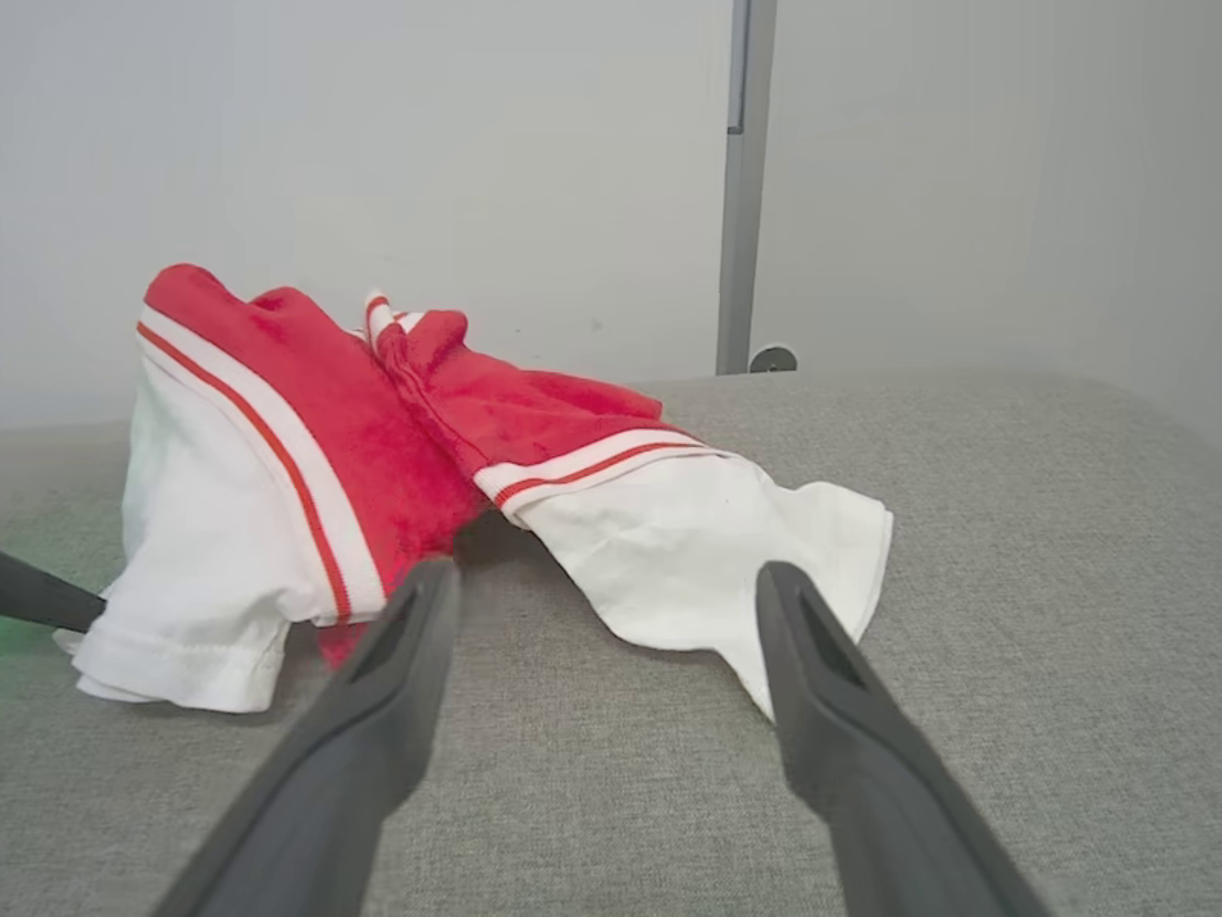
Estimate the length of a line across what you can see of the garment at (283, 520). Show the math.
Real size ≈ 13.6 cm
Endpoints: (236, 710), (333, 323)
Size in the image = sqrt((333 - 236)^2 + (710 - 323)^2) = 399 px
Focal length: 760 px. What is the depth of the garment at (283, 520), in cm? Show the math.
Distance = focal length * real size / size in the image = 760 * 13.6 / 399 = 25.9 cm
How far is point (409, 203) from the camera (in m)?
0.559
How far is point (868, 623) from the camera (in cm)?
26.6
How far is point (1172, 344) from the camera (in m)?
0.684
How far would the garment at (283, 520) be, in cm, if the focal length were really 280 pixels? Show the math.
Distance = focal length * real size / size in the image = 280 * 13.6 / 399 = 9.5 cm
